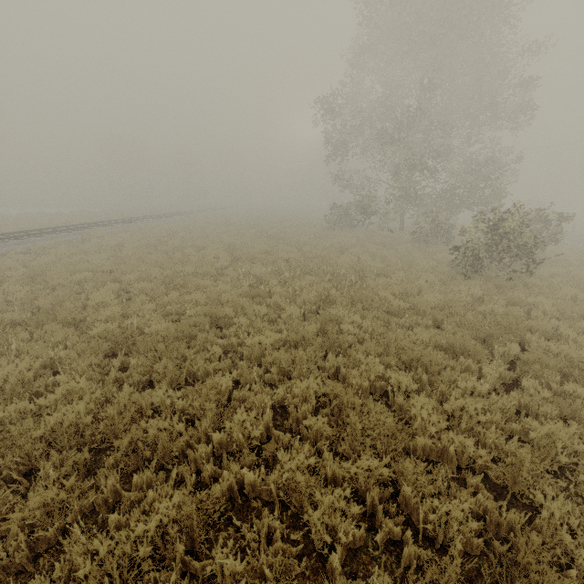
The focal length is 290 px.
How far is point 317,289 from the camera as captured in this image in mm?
10008

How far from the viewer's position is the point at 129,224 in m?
25.3

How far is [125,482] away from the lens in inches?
148

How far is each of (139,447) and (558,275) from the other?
17.7 m

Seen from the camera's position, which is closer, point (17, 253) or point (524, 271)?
point (524, 271)

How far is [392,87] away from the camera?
23406mm

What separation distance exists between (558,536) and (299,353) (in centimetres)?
393

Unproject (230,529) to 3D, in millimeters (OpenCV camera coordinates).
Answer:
(-669, 2584, 3174)

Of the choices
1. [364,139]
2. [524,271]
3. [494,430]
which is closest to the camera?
[494,430]

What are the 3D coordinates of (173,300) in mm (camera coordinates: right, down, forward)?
(-3702, 272, 9148)

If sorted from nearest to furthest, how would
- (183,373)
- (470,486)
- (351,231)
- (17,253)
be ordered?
(470,486) → (183,373) → (17,253) → (351,231)

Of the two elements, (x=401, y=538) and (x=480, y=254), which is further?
(x=480, y=254)

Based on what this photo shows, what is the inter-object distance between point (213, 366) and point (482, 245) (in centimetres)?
1259

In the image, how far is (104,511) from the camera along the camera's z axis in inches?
132

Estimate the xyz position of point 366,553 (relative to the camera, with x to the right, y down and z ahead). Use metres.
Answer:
(0.79, 2.76, 3.08)

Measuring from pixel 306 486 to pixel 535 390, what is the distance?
15.8 ft

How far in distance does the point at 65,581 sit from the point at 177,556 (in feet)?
3.44

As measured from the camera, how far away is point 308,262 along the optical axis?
14.6 m

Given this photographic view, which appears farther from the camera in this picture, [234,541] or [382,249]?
[382,249]

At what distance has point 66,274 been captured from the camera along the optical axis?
35.3 feet
